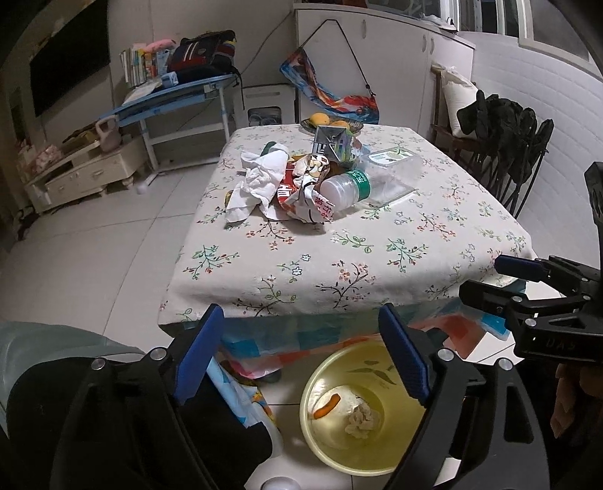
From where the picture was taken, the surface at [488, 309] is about 4 in away.
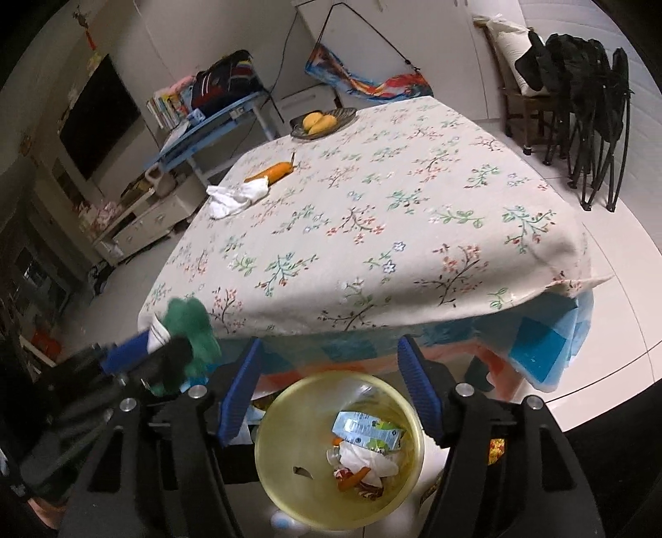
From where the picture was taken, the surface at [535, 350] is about 7 in away.
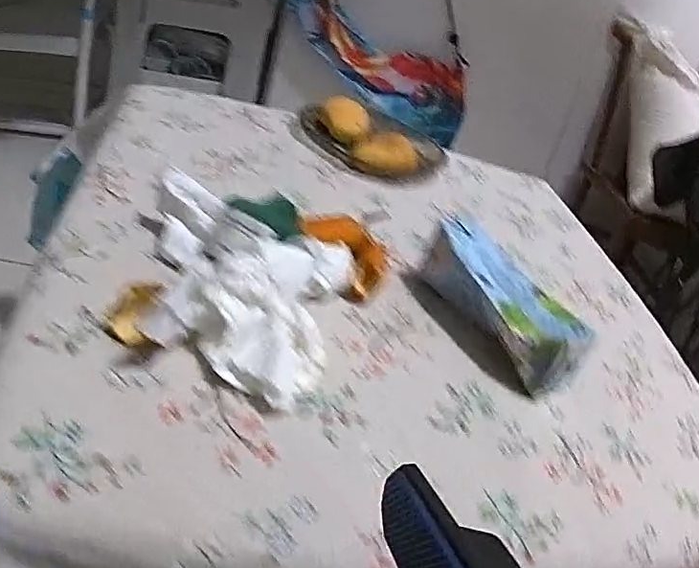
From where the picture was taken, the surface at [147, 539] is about 7 in away.
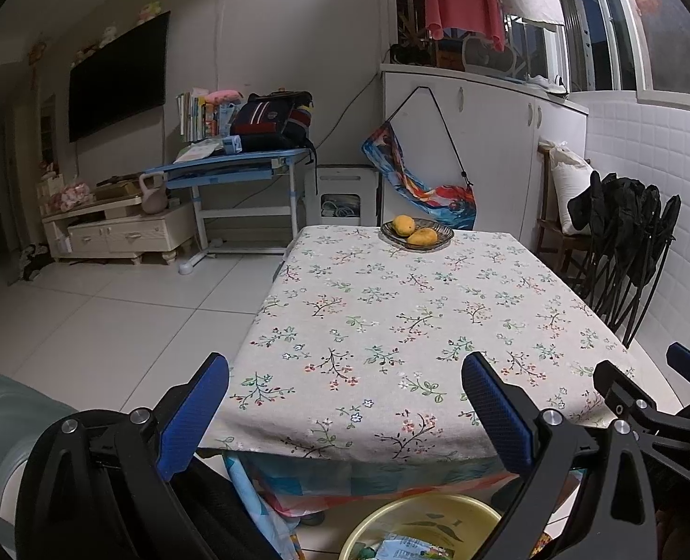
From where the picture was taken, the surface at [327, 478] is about 10 in away.
